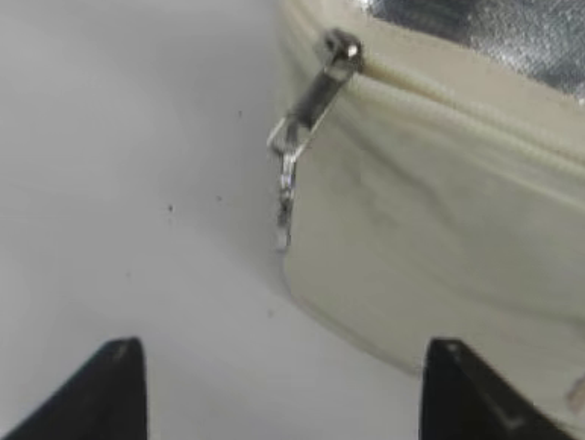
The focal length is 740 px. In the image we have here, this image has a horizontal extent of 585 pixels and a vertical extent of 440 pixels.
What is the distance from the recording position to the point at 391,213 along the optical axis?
17.8cm

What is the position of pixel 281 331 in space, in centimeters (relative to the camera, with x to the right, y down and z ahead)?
(-0.4, 3.7, 24.8)

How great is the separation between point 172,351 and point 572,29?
15.1 cm

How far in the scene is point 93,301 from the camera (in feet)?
0.83

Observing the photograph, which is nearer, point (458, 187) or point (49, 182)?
point (458, 187)

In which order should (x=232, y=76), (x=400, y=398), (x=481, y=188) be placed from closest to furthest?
1. (x=481, y=188)
2. (x=400, y=398)
3. (x=232, y=76)

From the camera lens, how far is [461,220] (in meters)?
0.16

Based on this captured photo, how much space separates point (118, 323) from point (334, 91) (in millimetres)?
131

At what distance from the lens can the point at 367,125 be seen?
0.16 meters

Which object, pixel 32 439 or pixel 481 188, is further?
pixel 481 188

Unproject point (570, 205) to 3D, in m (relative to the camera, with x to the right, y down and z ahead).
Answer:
(0.053, -0.003, 0.143)

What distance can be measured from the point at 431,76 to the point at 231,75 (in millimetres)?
180

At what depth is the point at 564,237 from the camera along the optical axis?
0.15 metres

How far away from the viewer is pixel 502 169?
145mm

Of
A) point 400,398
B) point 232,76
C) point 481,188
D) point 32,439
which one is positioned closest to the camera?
point 32,439

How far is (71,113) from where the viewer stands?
0.997 feet

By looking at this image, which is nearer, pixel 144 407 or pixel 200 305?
pixel 144 407

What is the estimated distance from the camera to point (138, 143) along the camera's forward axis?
0.30 metres

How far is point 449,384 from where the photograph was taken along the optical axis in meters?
0.10

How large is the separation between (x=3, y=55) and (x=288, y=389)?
7.56 inches

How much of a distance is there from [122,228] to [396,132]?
14.7 cm

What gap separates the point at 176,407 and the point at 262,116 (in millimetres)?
131

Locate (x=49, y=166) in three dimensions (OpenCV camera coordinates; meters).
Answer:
(-0.095, -0.021, 0.288)
